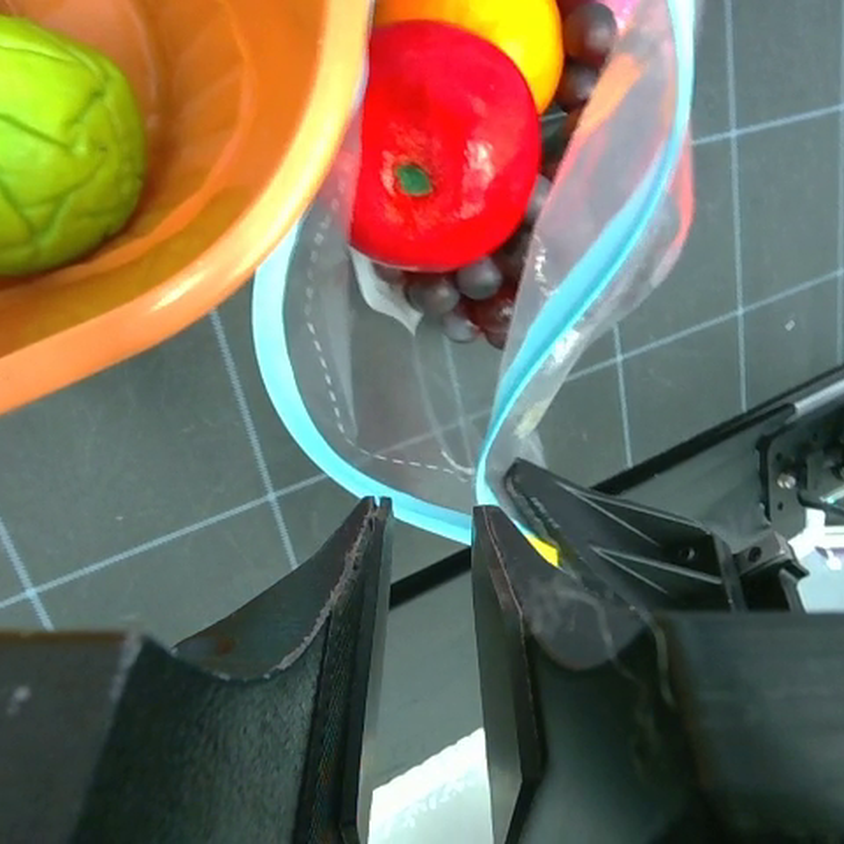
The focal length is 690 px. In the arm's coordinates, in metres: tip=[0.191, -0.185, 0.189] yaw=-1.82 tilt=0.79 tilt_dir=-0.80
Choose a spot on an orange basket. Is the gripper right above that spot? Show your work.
Orange basket: at (245, 83)
Where the gripper would land: (338, 451)
Error right in the picture ≈ -0.022 m
Error up in the picture ≈ 0.094 m
Picture right, in the arm's axes = (cos(yaw), sin(yaw)) = (cos(-1.82), sin(-1.82)) = (-0.247, -0.969)
Picture up, in the arm's axes = (-sin(yaw), cos(yaw)) = (0.969, -0.247)
Move = error right * picture right + error up * picture up = -0.022 * (-0.247, -0.969) + 0.094 * (0.969, -0.247) = (0.097, -0.002) m
Goal = tip + move = (0.191, -0.185) + (0.097, -0.002) = (0.288, -0.187) m
Length of the move = sqrt(0.097^2 + (-0.002)^2) = 0.097 m
Lined up (within 0.02 m)? 0.097 >= 0.02, so no
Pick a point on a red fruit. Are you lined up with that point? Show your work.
Red fruit: at (449, 113)
Where the gripper would land: (338, 451)
Error right in the picture ≈ 0.042 m
Error up in the picture ≈ 0.096 m
Picture right, in the arm's axes = (cos(yaw), sin(yaw)) = (cos(-1.82), sin(-1.82)) = (-0.247, -0.969)
Picture up, in the arm's axes = (-sin(yaw), cos(yaw)) = (0.969, -0.247)
Move = error right * picture right + error up * picture up = 0.042 * (-0.247, -0.969) + 0.096 * (0.969, -0.247) = (0.083, -0.064) m
Goal = tip + move = (0.191, -0.185) + (0.083, -0.064) = (0.274, -0.249) m
Length of the move = sqrt(0.083^2 + (-0.064)^2) = 0.105 m
Lined up (within 0.02 m)? 0.105 >= 0.02, so no
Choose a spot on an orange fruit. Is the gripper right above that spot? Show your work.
Orange fruit: at (523, 27)
Where the gripper would land: (338, 451)
Error right in the picture ≈ 0.086 m
Error up in the picture ≈ 0.134 m
Picture right, in the arm's axes = (cos(yaw), sin(yaw)) = (cos(-1.82), sin(-1.82)) = (-0.247, -0.969)
Picture up, in the arm's axes = (-sin(yaw), cos(yaw)) = (0.969, -0.247)
Move = error right * picture right + error up * picture up = 0.086 * (-0.247, -0.969) + 0.134 * (0.969, -0.247) = (0.109, -0.116) m
Goal = tip + move = (0.191, -0.185) + (0.109, -0.116) = (0.300, -0.301) m
Length of the move = sqrt(0.109^2 + (-0.116)^2) = 0.159 m
Lined up (within 0.02 m)? 0.159 >= 0.02, so no
